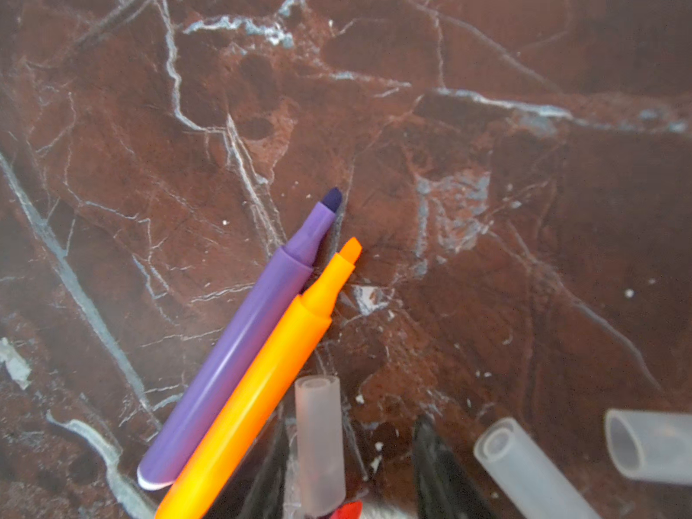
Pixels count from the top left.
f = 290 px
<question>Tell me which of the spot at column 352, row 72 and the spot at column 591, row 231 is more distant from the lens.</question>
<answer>spot at column 352, row 72</answer>
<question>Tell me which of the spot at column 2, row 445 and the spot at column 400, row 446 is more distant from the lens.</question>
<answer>spot at column 2, row 445</answer>
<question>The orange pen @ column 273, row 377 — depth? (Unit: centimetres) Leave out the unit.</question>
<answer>10.0</answer>
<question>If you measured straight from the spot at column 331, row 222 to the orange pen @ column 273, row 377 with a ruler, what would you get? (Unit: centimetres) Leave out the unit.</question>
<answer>5.4</answer>
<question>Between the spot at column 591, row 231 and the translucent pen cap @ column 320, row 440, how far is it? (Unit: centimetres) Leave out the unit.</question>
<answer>10.4</answer>
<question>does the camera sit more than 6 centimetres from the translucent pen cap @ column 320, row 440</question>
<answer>yes</answer>
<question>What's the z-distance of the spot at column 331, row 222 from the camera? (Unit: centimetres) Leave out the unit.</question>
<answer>10.6</answer>
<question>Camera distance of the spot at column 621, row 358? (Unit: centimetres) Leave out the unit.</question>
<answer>8.5</answer>
